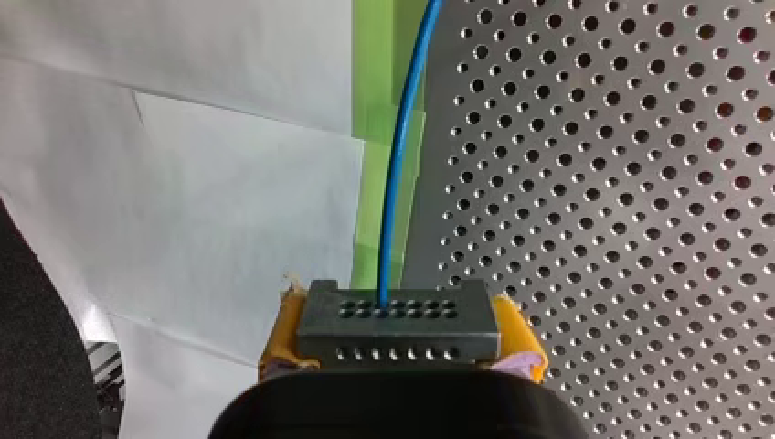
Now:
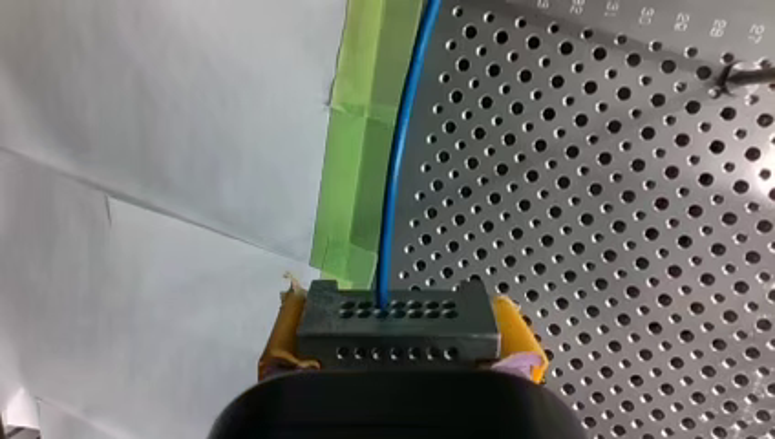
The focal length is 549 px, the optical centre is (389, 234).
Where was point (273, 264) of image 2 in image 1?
[313, 140]
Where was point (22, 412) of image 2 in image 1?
[98, 327]
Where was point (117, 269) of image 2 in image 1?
[158, 171]
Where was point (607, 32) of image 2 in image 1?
out of view
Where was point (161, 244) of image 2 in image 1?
[196, 136]
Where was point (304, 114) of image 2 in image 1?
out of view
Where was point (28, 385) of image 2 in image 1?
[98, 300]
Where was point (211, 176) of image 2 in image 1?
[234, 51]
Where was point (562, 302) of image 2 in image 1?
[641, 136]
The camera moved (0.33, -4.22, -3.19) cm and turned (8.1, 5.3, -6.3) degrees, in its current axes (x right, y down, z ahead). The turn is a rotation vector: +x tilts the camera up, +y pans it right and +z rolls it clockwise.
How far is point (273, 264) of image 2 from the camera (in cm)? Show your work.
In image 1: (313, 140)
Lens distortion: small
Without the rotation = (313, 140) rotated by (-8.1, -5.3, 6.3) degrees = (269, 207)
Shift in y = 207 - 264 = -57 px
Pixels from centre = 207 - 234 = -27 px
Depth = (focal length · move down - pixels from centre · move ahead) / shift = (549 · (-4.22) - (-27) · (-3.19)) / (-57) = (-2316.78 - 86.13) / (-57) = -2402.91 / (-57) = 42.2 cm
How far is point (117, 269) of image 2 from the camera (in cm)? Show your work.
In image 1: (158, 171)
Lens distortion: small
Without the rotation = (158, 171) rotated by (-8.1, -5.3, 6.3) degrees = (103, 219)
Shift in y = 219 - 269 = -50 px
Pixels from centre = 219 - 234 = -15 px
Depth = (focal length · move down - pixels from centre · move ahead) / shift = (549 · (-4.22) - (-15) · (-3.19)) / (-50) = (-2316.78 - 47.85) / (-50) = -2364.63 / (-50) = 47.3 cm
